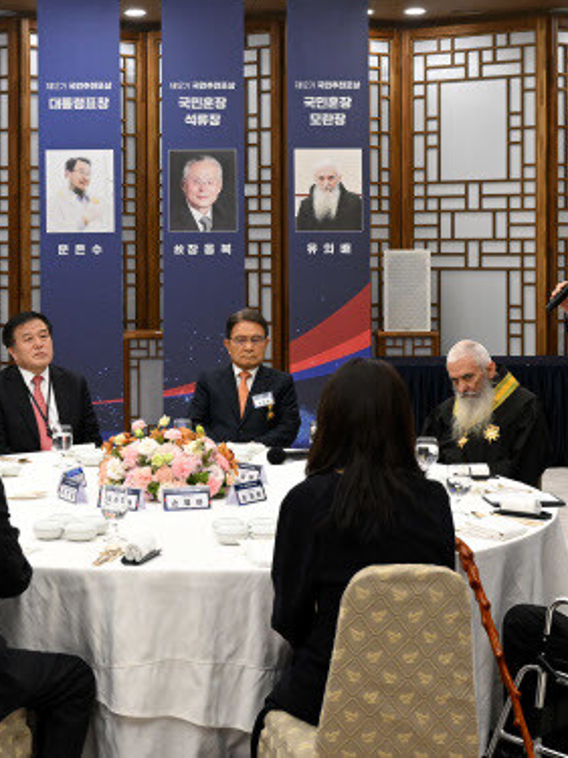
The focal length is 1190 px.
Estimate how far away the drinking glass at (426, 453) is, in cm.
352.5
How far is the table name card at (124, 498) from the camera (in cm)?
341.6
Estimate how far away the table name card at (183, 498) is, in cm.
346.7
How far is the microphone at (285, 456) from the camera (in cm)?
430.7
